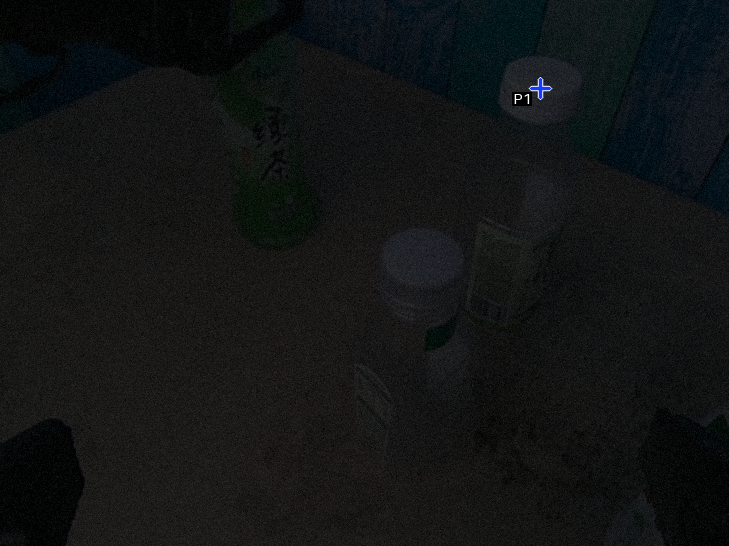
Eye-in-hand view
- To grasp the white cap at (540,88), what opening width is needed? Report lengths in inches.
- 1.6 inches
